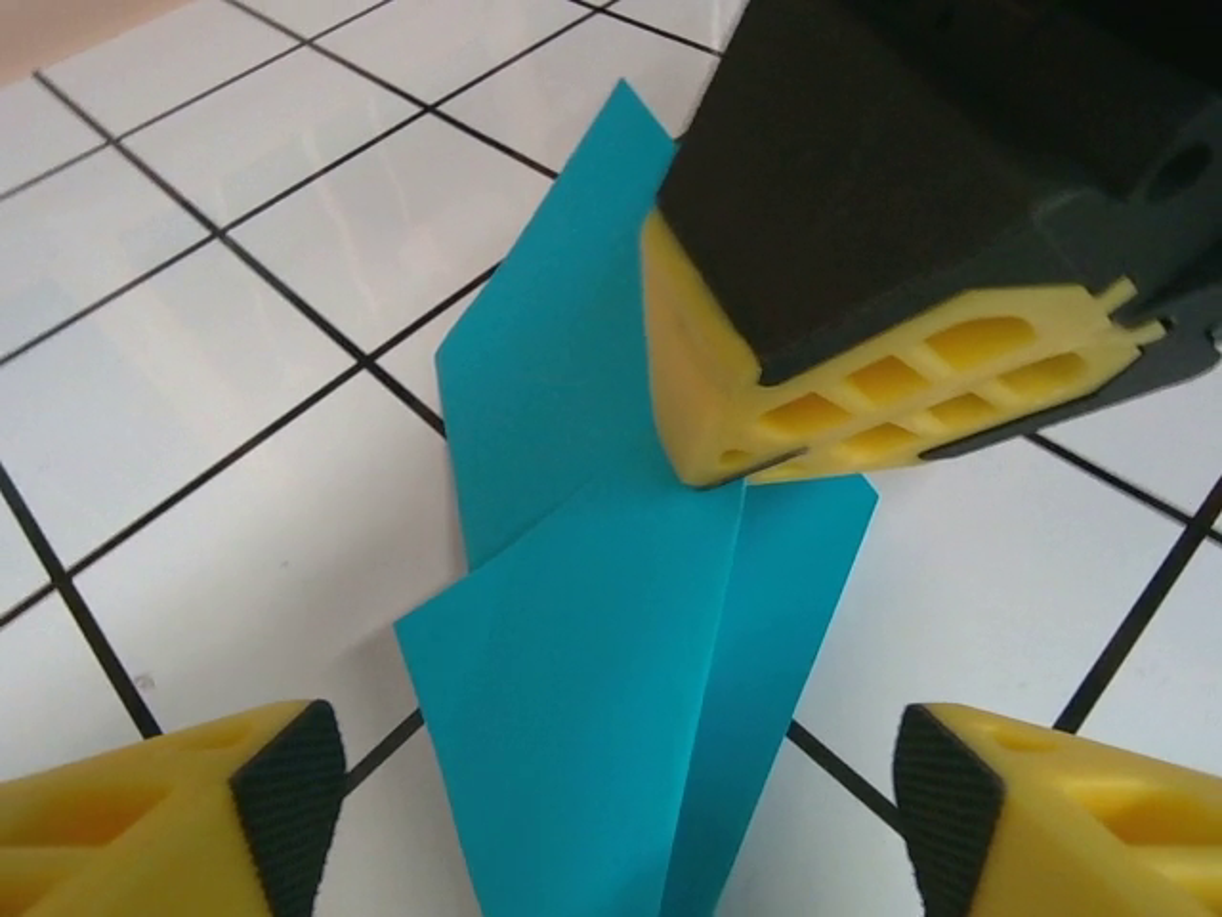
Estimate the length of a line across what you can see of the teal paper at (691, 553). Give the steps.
Real size ≈ 10.2 cm
Opposite edges: (453, 462), (833, 608)
Size in the image = √((833 - 453)² + (608 - 462)²) = 407 px
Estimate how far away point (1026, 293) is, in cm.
7.4
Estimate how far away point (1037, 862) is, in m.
0.06
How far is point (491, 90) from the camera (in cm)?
31.5
